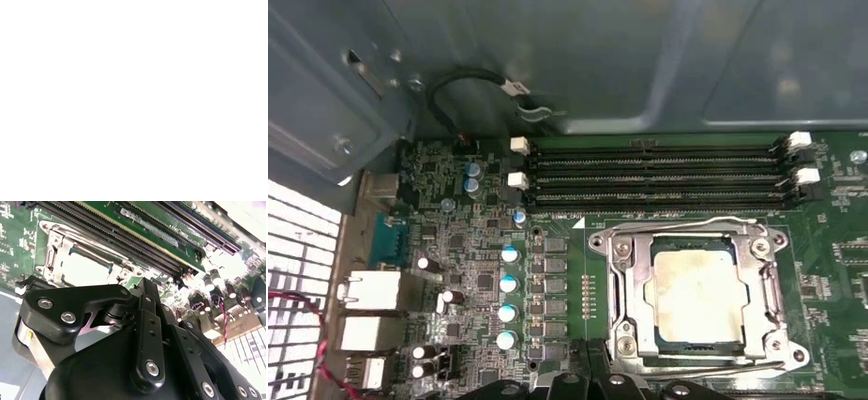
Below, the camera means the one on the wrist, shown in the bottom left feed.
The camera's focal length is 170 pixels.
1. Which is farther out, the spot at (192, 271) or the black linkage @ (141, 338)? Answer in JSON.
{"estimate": "spot at (192, 271)"}
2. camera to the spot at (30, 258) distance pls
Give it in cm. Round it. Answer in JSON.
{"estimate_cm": 17}
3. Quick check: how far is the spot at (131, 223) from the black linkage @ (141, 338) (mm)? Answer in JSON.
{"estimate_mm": 75}
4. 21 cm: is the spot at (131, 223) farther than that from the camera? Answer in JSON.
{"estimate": false}
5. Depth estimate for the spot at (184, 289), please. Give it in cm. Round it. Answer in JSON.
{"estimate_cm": 15}
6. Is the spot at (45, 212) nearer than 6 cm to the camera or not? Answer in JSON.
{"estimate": false}
